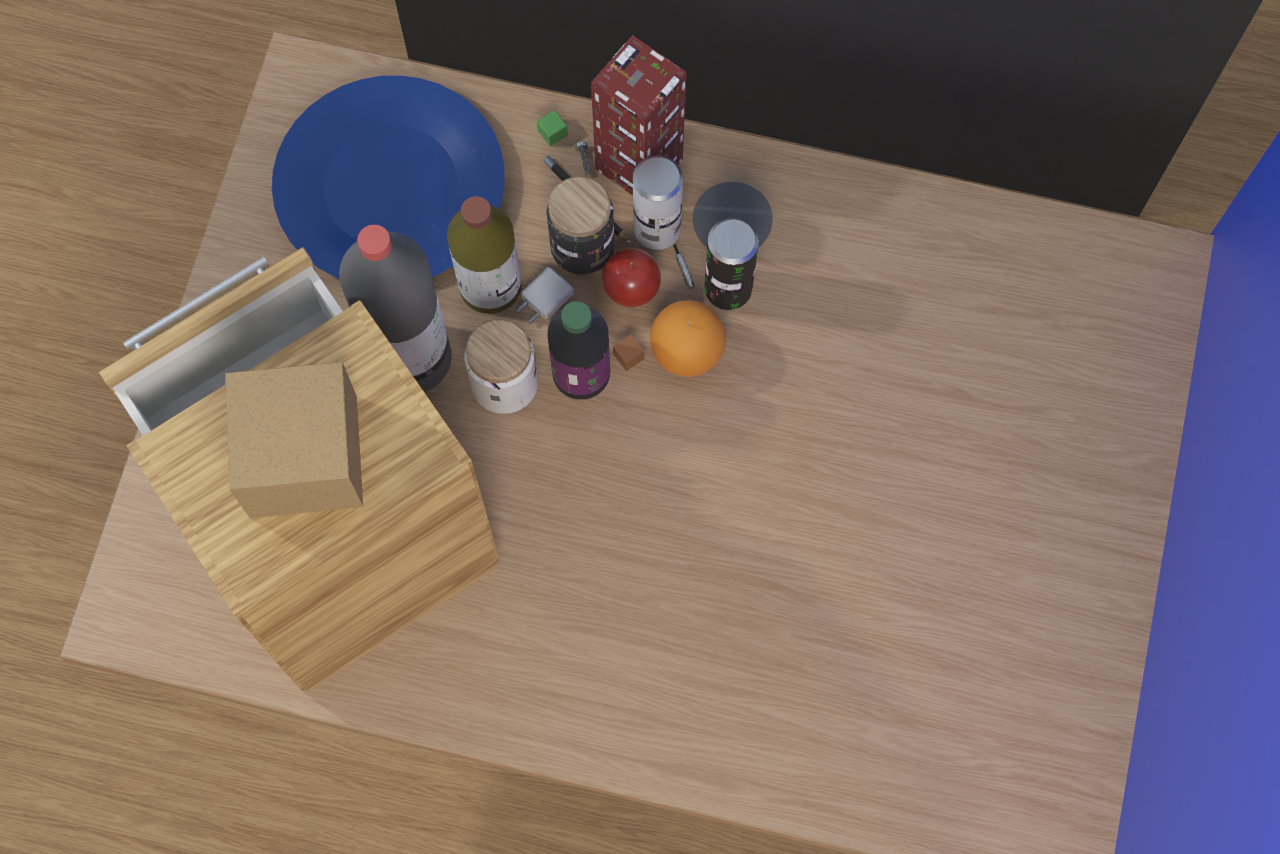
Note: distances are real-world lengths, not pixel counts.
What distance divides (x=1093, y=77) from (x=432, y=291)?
3.487 feet

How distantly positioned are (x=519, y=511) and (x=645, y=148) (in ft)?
1.333

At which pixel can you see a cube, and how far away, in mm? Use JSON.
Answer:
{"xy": [628, 352], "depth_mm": 2085}

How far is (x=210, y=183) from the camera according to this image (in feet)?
9.479

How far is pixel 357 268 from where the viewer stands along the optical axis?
184.9cm

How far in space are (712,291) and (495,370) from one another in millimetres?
264

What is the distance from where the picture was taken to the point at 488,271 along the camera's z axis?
201.6 centimetres

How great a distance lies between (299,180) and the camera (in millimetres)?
2165

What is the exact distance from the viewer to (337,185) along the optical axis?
85.49 inches

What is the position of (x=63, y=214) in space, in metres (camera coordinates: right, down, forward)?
(-0.857, -0.316, 2.874)

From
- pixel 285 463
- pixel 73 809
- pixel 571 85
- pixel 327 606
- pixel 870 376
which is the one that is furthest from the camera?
pixel 571 85

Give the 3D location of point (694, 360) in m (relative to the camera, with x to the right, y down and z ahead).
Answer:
(0.058, -0.070, 2.043)

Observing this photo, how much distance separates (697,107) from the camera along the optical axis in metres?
2.878

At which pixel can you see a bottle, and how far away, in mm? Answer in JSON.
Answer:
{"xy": [484, 256], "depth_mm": 1991}

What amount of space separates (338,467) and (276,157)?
665 millimetres

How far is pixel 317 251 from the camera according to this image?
6.995 feet

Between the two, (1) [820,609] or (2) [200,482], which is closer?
(2) [200,482]

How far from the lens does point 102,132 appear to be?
9.570ft

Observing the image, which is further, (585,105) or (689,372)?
(585,105)
